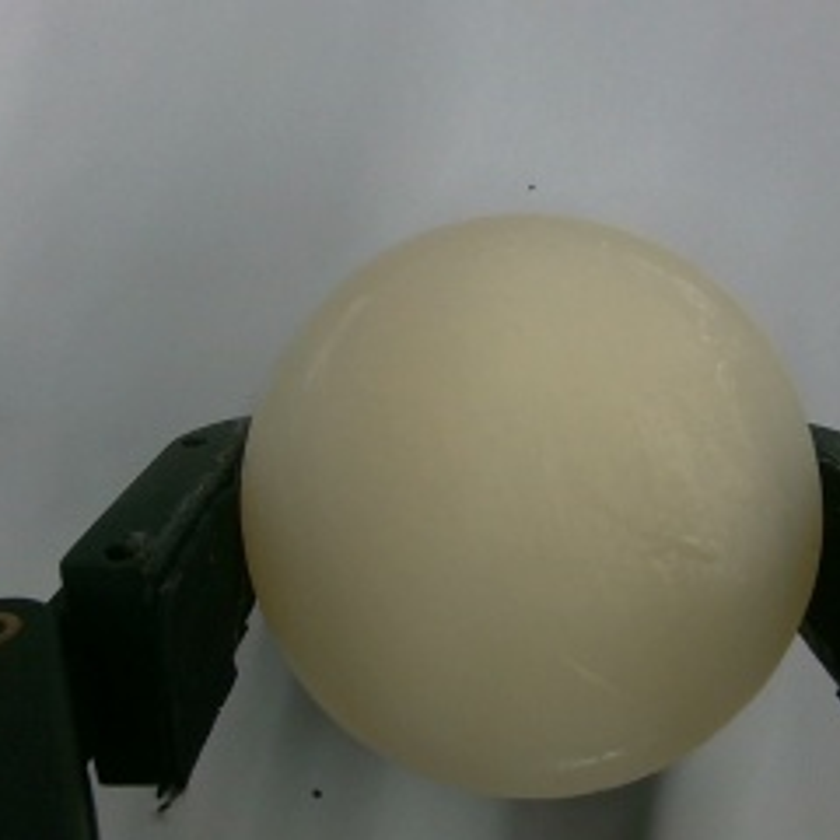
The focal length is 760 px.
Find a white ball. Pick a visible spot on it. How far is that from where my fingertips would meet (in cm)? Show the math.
Where the fingertips would meet: pixel (517, 463), depth ≈ 11.2 cm
White ball: pixel (533, 474), depth ≈ 7.4 cm
Forward = object depth - fingertip depth = 7.4 - 11.2 = -3.8 cm
Right of the fingertips ≈ -0.2 cm
Down from the fingertips ≈ -0.1 cm
Total distance = sqrt(forward^2 + right^2 + down^2) = sqrt((-3.8)^2 + (-0.2)^2 + (-0.1)^2) = 3.8 cm
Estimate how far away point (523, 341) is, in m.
0.075
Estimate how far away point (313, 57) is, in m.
0.120
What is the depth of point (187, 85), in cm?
12.0
